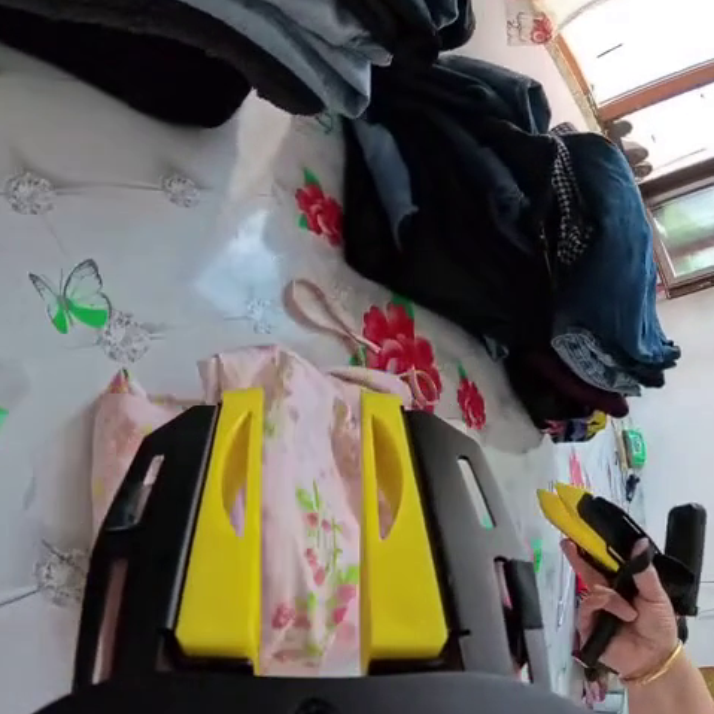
Comparing the spot at pixel 561,371 with the spot at pixel 667,175, the object at greater depth is the spot at pixel 667,175.
Measured from the camera, the farther of the spot at pixel 346,300 and the spot at pixel 52,376 is the spot at pixel 346,300.
The spot at pixel 346,42 is at a depth of 28.9 centimetres.
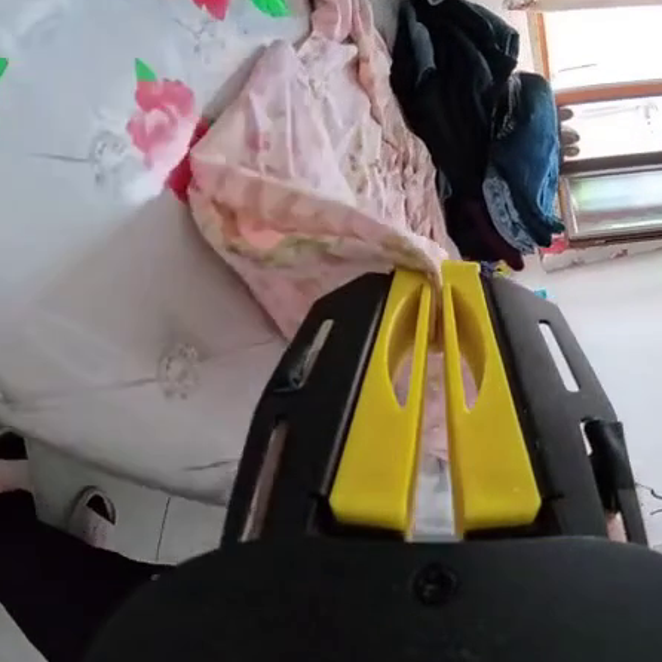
Comparing the spot at pixel 503,94 with the spot at pixel 180,328, the object at greater depth is the spot at pixel 503,94.
Measured from the camera, the farther of the spot at pixel 77,180 and the spot at pixel 156,21 is the spot at pixel 156,21.
The spot at pixel 100,294 is at a depth of 21.9 centimetres.
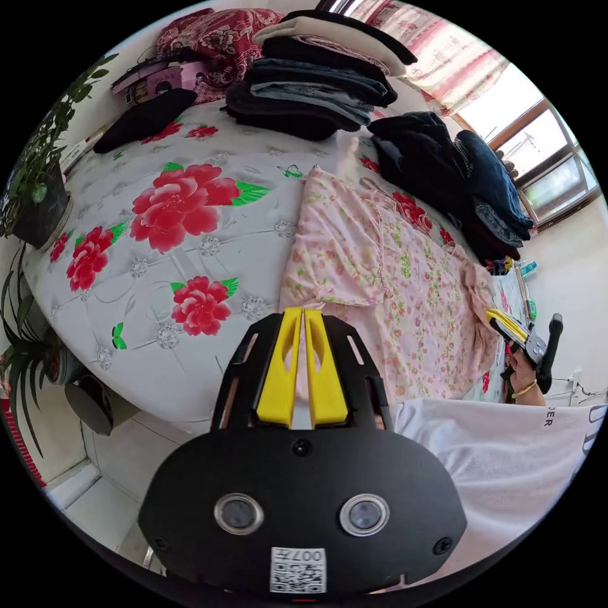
Comparing the spot at pixel 455,394 with the spot at pixel 268,234, the object at greater depth is the spot at pixel 455,394.
Measured from the camera, the farther of the spot at pixel 277,187 and the spot at pixel 194,352 is the spot at pixel 277,187.
The spot at pixel 234,284 is at a depth of 24.2 centimetres.
